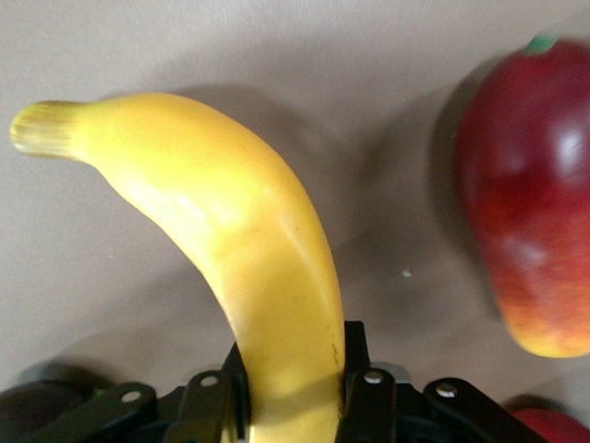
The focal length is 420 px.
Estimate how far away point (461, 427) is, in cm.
9.6
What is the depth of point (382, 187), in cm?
17.6
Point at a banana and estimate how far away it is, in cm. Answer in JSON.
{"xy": [272, 258], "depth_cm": 11.2}
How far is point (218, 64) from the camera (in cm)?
15.6
